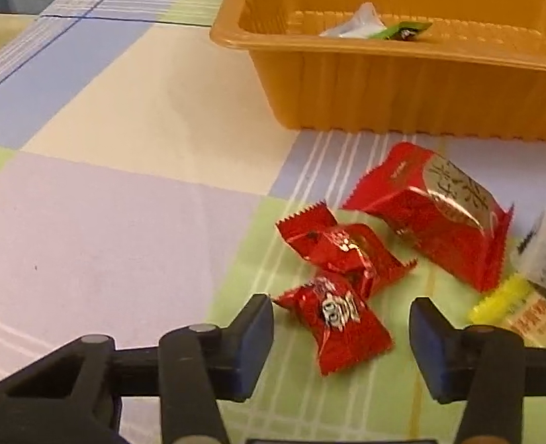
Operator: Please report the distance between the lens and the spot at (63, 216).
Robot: Approximately 0.215 m.
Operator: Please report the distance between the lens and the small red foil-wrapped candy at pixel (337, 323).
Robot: Approximately 0.155 m.
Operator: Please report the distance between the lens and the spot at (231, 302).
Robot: Approximately 0.182 m.
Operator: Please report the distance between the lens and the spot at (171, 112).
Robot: Approximately 0.273 m.
